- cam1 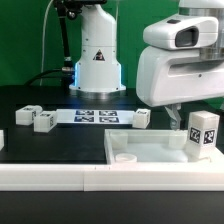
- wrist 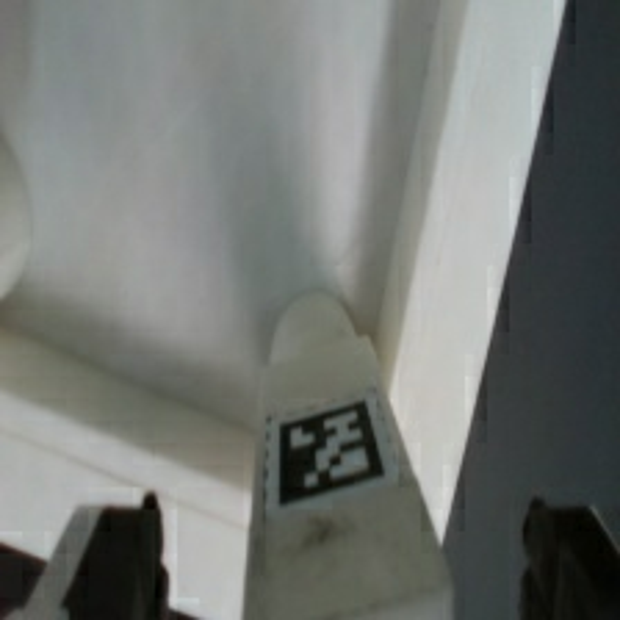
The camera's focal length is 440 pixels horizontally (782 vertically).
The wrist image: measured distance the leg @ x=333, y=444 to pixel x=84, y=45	10.9 cm.
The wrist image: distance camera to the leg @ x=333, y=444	9.1 cm.
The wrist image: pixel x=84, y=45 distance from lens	13.8 cm.
